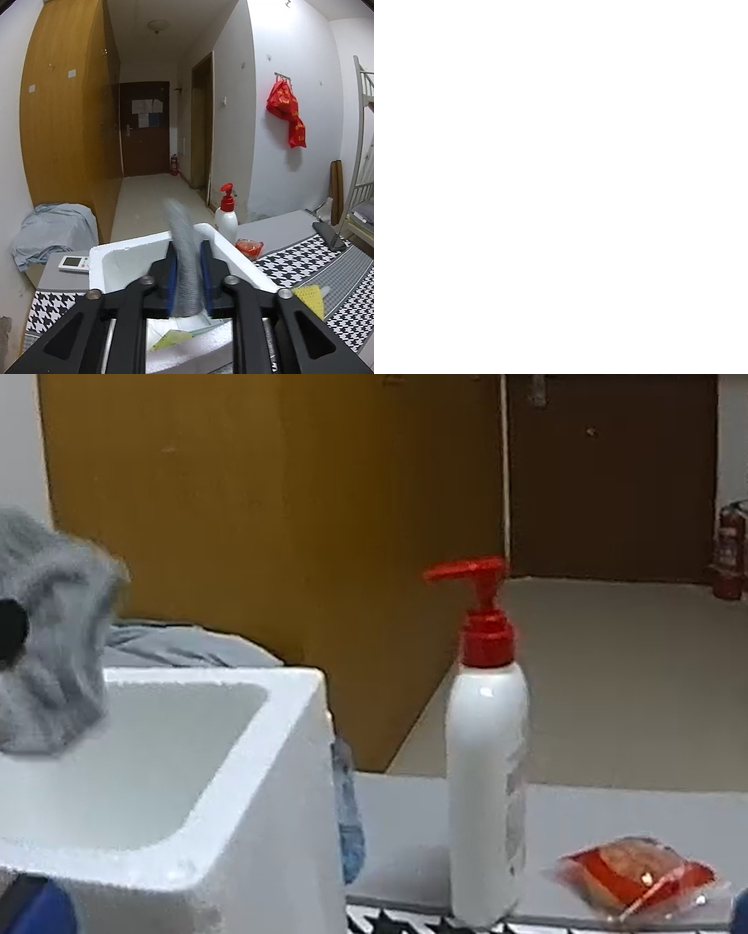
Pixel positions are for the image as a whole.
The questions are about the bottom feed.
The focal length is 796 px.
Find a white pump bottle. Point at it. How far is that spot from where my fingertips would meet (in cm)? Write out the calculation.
Where the fingertips would meet: at (407, 873), depth ≈ 12.9 cm
White pump bottle: at (483, 783), depth ≈ 38.9 cm
Ahead = object depth − fingertip depth = 38.9 − 12.9 = 26.0 cm
Right of the fingertips ≈ 3.9 cm
Down from the fingertips ≈ 2.7 cm
Straight-line distance = √(ahead² + right² + down²) = √(26.0² + 3.9² + 2.7²) = 26.4 cm
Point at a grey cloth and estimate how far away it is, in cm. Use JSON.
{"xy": [28, 633], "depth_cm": 23.7}
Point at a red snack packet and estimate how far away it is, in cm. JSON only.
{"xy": [638, 878], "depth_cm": 41.5}
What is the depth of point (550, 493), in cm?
376.7
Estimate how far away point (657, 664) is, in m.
2.786
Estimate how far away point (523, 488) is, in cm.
379.9
